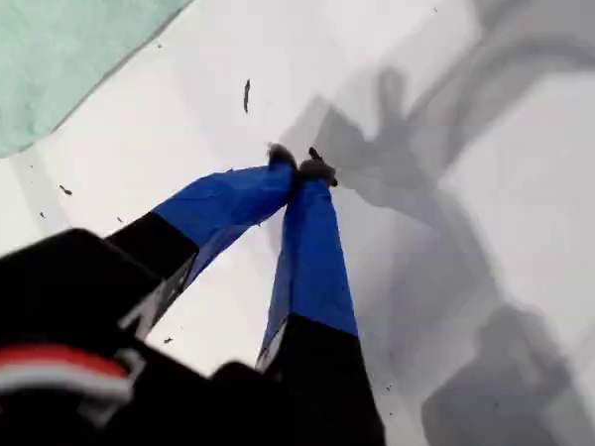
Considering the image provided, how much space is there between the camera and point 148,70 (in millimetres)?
195

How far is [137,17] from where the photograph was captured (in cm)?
18.9

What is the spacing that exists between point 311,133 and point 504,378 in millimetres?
96

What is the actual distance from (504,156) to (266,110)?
3.10 inches

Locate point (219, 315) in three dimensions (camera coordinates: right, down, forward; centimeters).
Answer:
(-3.2, 3.9, 20.2)

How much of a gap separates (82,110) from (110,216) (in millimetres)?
50

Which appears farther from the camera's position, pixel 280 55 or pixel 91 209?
pixel 91 209

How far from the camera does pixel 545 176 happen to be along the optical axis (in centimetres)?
12.9

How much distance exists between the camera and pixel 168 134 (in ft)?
0.648

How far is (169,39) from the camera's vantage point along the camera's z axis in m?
0.185

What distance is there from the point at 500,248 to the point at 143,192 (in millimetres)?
148

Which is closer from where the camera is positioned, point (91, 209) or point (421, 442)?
point (421, 442)

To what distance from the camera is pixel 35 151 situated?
0.253 meters

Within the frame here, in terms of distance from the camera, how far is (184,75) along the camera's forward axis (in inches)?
7.29

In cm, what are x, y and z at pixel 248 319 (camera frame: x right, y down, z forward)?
(-2.0, 3.9, 19.4)

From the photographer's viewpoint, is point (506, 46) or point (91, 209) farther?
point (91, 209)

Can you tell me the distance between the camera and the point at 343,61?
0.150 metres

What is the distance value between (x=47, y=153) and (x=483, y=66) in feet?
0.696

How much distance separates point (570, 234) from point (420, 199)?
0.132 ft

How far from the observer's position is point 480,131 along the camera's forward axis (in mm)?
134

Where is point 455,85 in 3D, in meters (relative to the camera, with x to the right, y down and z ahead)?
(0.043, -0.038, 0.135)
